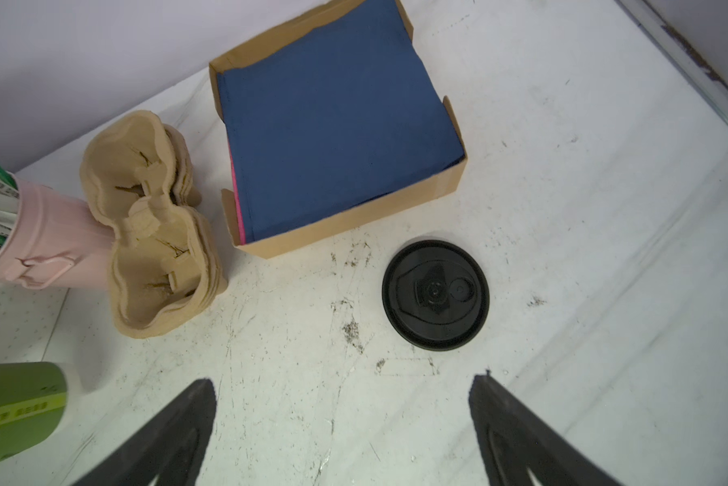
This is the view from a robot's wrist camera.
Prompt: If the camera image were accidentally flipped horizontally twice, which side of the gripper would the black lid be on, left or right?
Response: Right

Prompt: Suppose the gripper grabbed at its current spot and missed the black lid; from the camera's view, was the black lid to the right or left of the miss?
Response: Right

Prompt: If the photo were rotated 180 degrees, which side would the tan pulp cup tray at [167, 280] end up on, right or left?
Response: Right

Prompt: Sorting the image centre and the tan pulp cup tray at [167, 280] by x ascending, which comes first, the centre or the object?
Response: The object

